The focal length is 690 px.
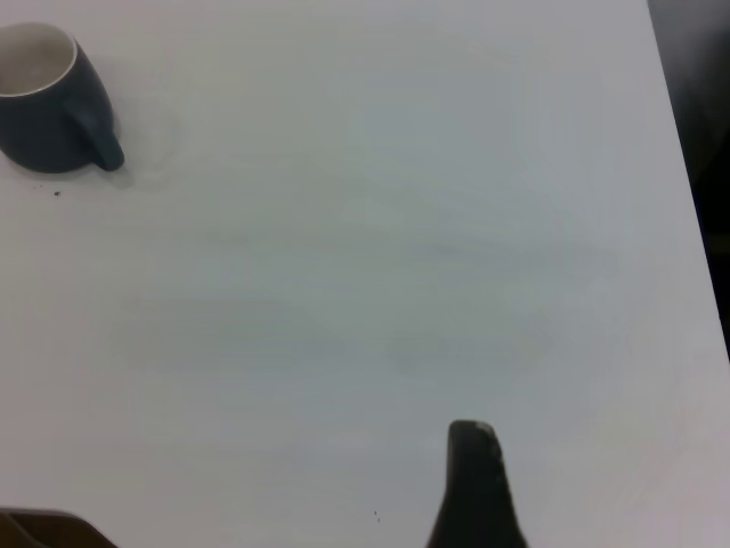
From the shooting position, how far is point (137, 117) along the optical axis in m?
0.596

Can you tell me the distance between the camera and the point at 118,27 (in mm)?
645

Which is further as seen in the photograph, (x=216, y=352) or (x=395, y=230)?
(x=395, y=230)

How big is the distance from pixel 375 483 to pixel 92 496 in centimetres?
18.1

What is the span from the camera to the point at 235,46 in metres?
0.638

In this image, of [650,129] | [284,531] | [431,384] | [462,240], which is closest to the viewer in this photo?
[284,531]

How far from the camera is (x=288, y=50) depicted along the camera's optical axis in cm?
63.7

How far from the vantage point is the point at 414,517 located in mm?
445

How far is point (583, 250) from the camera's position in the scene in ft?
1.782

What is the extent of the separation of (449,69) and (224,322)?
31.2 cm

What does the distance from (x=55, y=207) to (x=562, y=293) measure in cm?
39.9

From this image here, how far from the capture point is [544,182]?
0.573m

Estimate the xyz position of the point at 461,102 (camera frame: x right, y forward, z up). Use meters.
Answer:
(0.090, 0.613, 0.157)

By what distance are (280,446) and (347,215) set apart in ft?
0.627

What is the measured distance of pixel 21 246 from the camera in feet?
1.749

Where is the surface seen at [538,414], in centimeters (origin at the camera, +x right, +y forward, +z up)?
(12.4, 47.9, -9.3)

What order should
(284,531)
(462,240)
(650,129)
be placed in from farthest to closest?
1. (650,129)
2. (462,240)
3. (284,531)

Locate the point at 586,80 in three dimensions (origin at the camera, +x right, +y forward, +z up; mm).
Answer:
(205, 628, 179)

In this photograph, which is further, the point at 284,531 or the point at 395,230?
the point at 395,230

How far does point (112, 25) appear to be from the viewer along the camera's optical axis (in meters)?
0.646

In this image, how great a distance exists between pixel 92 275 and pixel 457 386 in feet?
0.924

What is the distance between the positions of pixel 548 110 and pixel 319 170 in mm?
209
